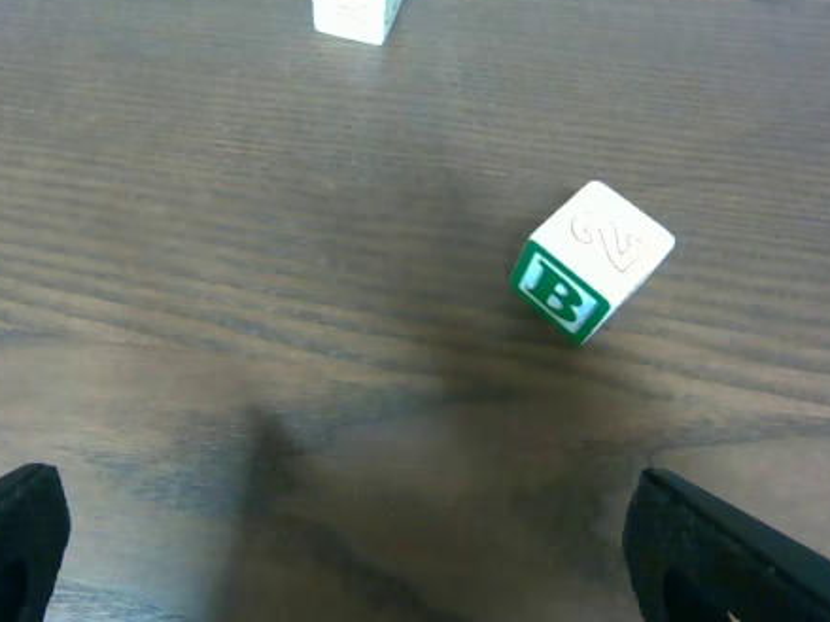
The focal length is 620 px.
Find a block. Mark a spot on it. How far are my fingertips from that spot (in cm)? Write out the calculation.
Where the fingertips would meet: pixel (334, 500), depth ~ 9.5 cm
Block: pixel (594, 252), depth ~ 17.1 cm
Forward = object depth - fingertip depth = 17.1 - 9.5 = 7.6 cm
Right of the fingertips ~ 7.2 cm
Down from the fingertips ~ -4.2 cm
Straight-line distance = sqrt(forward**2 + right**2 + down**2) = sqrt(7.6**2 + 7.2**2 + (-4.2)**2) = 11.3 cm
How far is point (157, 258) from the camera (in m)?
0.21
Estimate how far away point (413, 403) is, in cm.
18.3
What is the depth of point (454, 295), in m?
0.20
